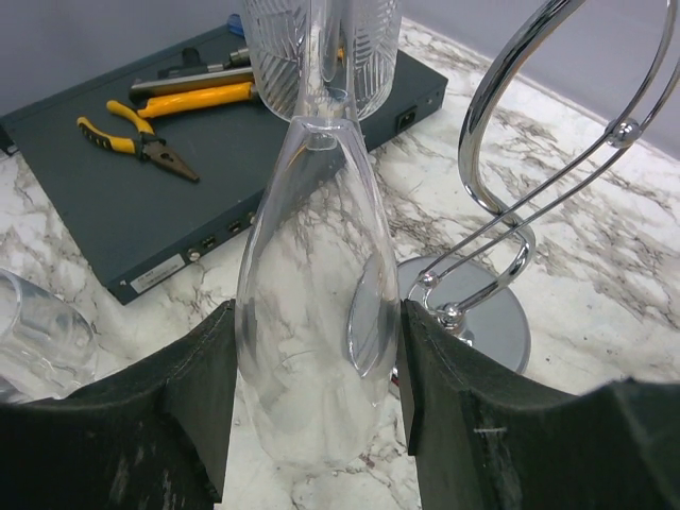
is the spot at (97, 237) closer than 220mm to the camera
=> No.
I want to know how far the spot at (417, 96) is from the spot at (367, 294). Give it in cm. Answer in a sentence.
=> The spot at (417, 96) and the spot at (367, 294) are 41.6cm apart.
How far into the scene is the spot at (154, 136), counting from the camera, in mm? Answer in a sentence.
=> In this image, the depth of the spot at (154, 136) is roughly 435mm.
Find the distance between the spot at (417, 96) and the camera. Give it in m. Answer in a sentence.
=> The range from the camera to the spot at (417, 96) is 0.487m.
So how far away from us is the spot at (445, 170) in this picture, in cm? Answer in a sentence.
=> Looking through the camera, the spot at (445, 170) is about 48.5cm away.
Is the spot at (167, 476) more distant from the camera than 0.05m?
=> Yes.
